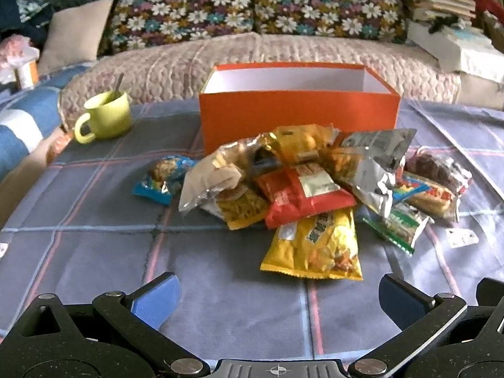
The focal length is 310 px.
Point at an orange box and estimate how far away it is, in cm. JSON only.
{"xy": [244, 99], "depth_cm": 40.3}
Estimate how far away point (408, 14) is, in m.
1.323
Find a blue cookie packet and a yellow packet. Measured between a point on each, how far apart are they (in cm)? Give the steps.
Blue cookie packet: pixel (162, 183), depth ≈ 38.0 cm
Yellow packet: pixel (316, 247), depth ≈ 30.1 cm
Difference in the image plane ≈ 19.8 cm
Depth difference = 38.0 - 30.1 = 7.9 cm
Total distance = sqrt(difference in the image plane^2 + depth difference^2) = sqrt(19.8^2 + 7.9^2) = 21.3 cm
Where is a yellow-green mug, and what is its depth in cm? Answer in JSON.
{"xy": [107, 117], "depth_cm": 49.5}
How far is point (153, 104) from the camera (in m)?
0.648
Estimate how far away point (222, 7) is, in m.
1.264
